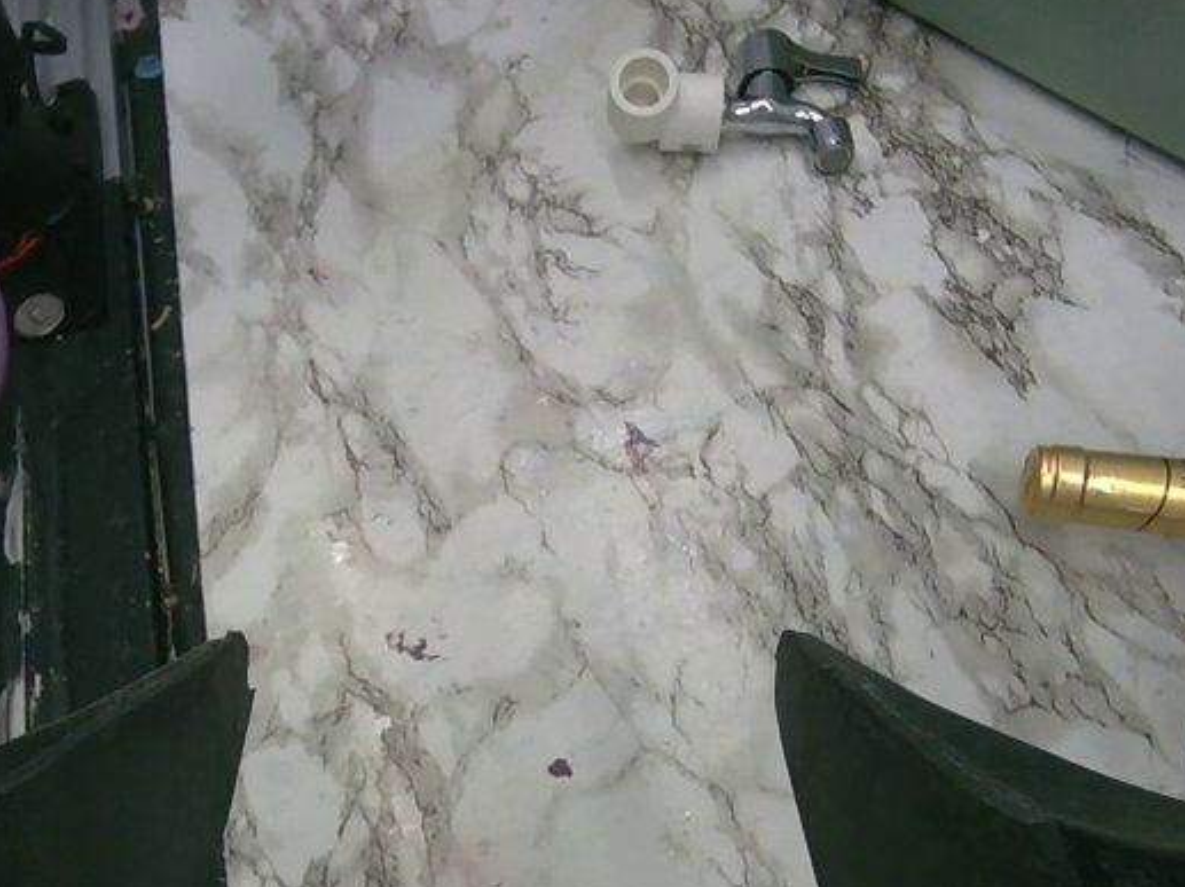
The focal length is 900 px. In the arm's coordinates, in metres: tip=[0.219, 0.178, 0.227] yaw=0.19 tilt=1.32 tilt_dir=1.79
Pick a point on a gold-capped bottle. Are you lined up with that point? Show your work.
Gold-capped bottle: pixel (1181, 498)
Where the gripper would land if it went straight down: (598, 834)
Error right in the image ≈ 0.215 m
Error up in the image ≈ 0.099 m
Image right, in the arm's axes = (cos(yaw), sin(yaw)) = (cos(0.19), sin(0.19)) = (0.982, 0.189)
Image up, in the arm's axes = (-sin(yaw), cos(yaw)) = (-0.189, 0.982)
Move = error right × image right + error up × image up = 0.215 × (0.982, 0.189) + 0.099 × (-0.189, 0.982) = (0.192, 0.138) m
New position = tip + move = (0.219, 0.178) + (0.192, 0.138) = (0.411, 0.316) m
Length of the move = √(0.192² + 0.138²) = 0.236 m
Lined up (within 0.02 m)? 0.236 ≥ 0.02, so no
